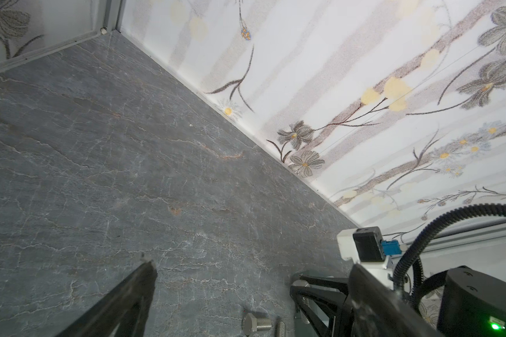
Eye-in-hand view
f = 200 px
Operator: The screws located at (257,323): left or right of the hand?
Robot: right
Operator: Robot, how far forward along the tool axis is the screws located at (257,323) from your fingertips (inches)? Leave out the unit.
Robot: 4.1
